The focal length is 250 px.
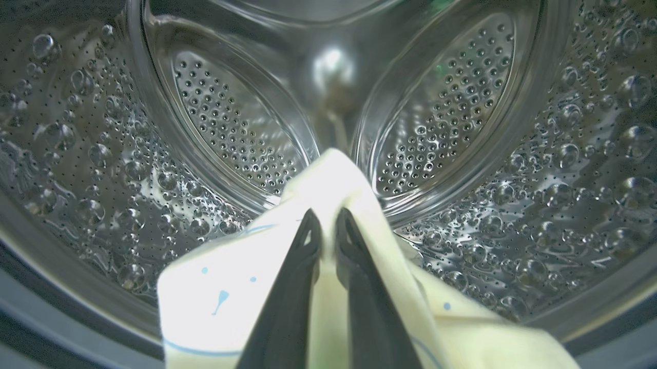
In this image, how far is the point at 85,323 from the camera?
13.9 cm

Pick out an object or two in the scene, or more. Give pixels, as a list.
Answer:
- drum [230, 127]

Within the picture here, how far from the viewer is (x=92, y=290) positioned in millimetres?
151

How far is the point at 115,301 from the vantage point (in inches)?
6.24

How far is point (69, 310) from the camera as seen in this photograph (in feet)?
0.443

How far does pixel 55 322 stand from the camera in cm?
12.7
